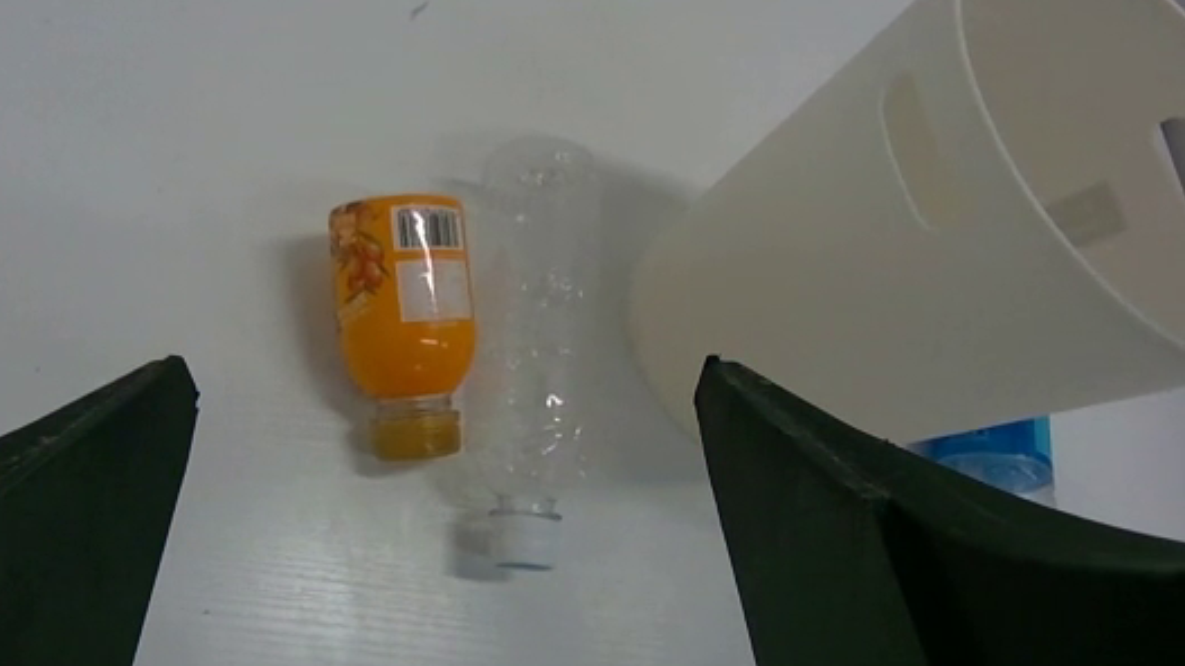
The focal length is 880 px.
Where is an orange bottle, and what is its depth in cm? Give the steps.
Pixel: (396, 246)
Edges: (393, 196), (420, 458)
Apparent size = √((420 - 393)² + (458 - 196)²) = 263 px
Physical size ≈ 11.4 cm
Distance = focal length × physical size / apparent size = 880 × 11.4 / 263 = 38.1 cm
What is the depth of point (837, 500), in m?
0.094
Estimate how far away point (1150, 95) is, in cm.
39.1
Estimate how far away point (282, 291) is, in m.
0.421
